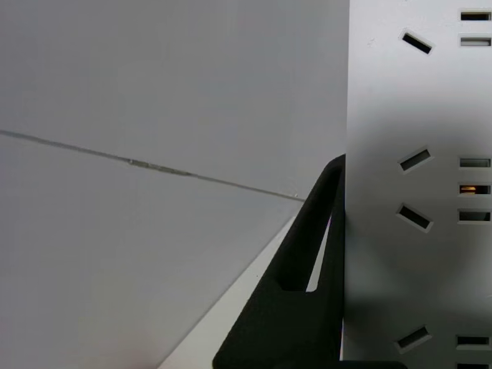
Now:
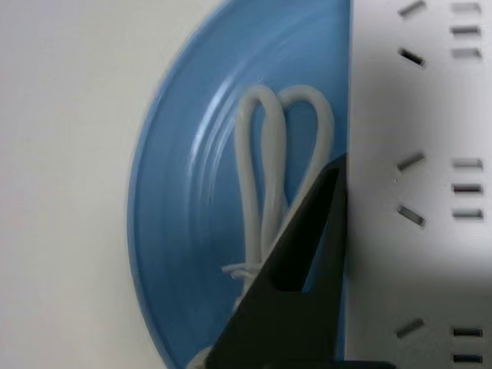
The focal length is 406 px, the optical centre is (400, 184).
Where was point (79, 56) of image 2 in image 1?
hidden
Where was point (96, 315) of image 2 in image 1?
out of view
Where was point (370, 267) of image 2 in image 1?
moved
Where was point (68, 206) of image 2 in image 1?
out of view
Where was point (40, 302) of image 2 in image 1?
out of view
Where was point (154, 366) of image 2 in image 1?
out of view
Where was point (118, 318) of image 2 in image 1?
out of view
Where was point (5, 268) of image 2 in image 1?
out of view
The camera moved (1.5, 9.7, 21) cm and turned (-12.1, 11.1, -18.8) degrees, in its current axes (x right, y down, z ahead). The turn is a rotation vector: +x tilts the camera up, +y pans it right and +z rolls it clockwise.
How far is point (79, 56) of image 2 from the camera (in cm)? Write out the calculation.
Match in image 1: hidden, so can't triangulate
Depth by eye ≈ 21.4 cm
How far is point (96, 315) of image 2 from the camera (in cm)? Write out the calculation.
Match in image 1: out of view, so can't triangulate
Depth by eye ≈ 19.3 cm
